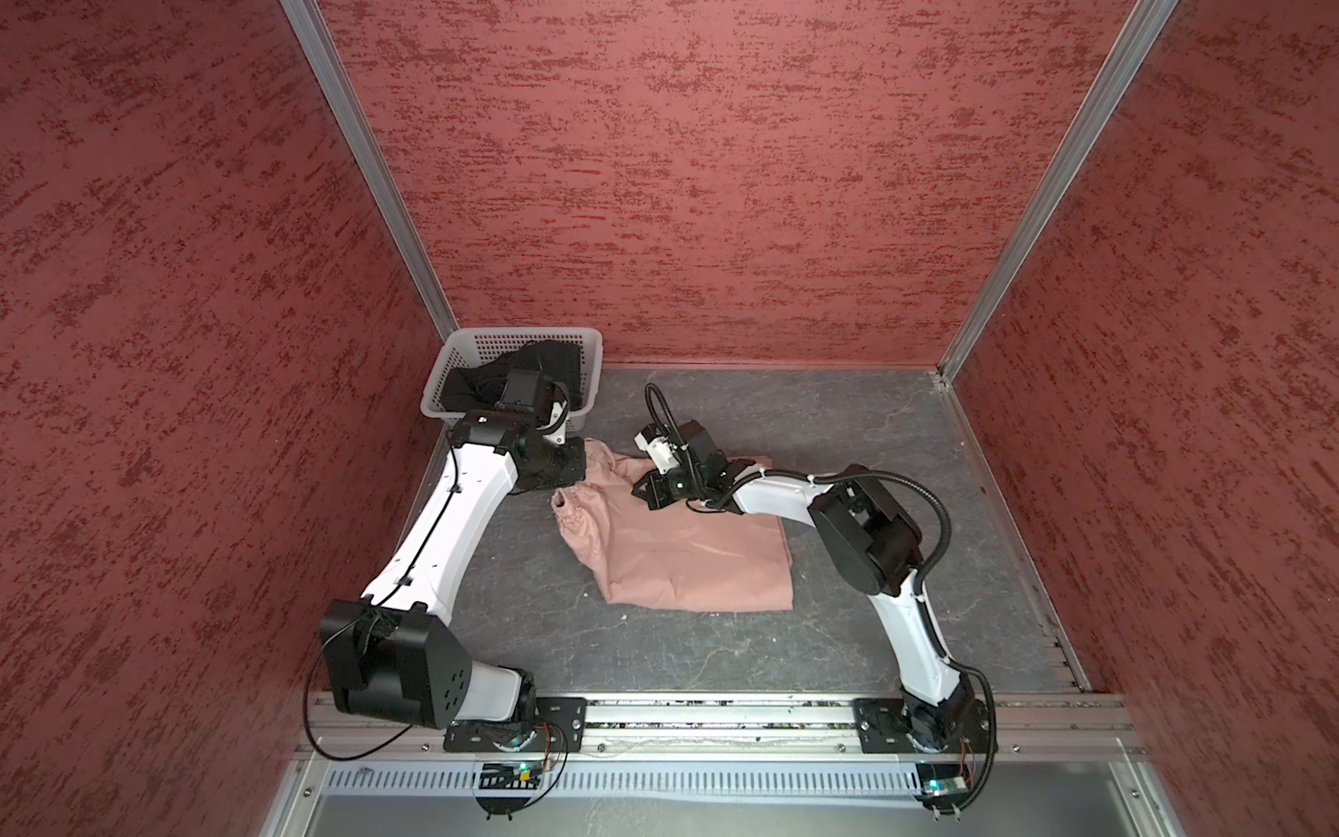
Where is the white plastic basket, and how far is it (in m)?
(465, 348), 1.165 m
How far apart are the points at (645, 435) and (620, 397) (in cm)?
29.3
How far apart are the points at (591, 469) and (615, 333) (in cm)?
44.2
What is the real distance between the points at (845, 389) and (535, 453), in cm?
82.4
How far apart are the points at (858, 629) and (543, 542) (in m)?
0.580
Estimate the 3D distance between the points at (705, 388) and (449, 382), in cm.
56.7
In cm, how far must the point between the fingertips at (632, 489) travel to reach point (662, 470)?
10.9
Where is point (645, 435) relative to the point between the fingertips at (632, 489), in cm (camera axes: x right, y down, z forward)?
2.8, -10.6, -5.2
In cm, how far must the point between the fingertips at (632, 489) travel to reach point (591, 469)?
14.7
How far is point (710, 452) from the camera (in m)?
0.810
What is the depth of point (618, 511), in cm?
94.7
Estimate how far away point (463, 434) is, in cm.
54.8
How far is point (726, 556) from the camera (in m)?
0.910
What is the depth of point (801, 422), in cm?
113.9
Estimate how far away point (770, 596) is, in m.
0.854
